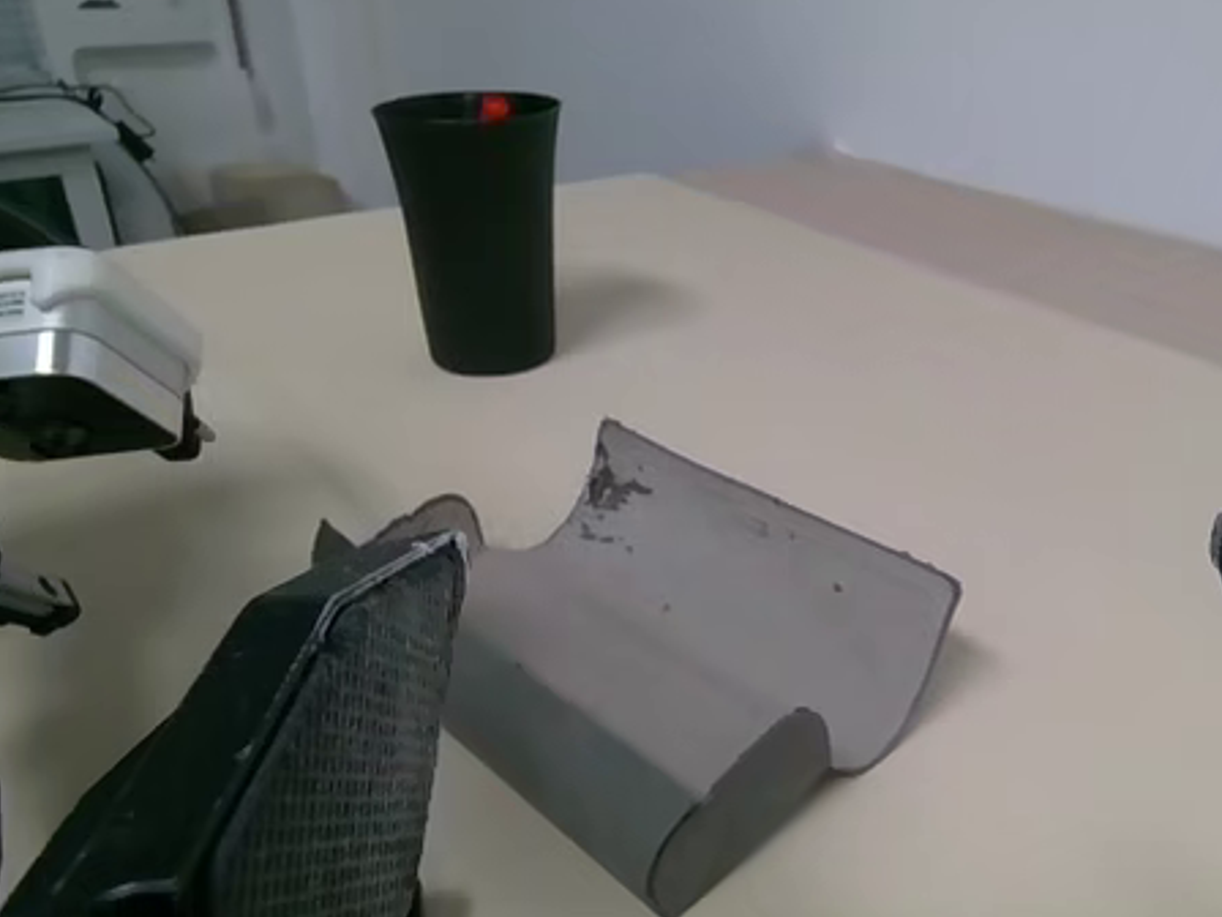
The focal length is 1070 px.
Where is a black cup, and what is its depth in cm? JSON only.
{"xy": [475, 323], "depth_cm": 48.9}
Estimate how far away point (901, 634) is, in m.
0.293
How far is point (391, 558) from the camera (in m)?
0.085
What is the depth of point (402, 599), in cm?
8.4
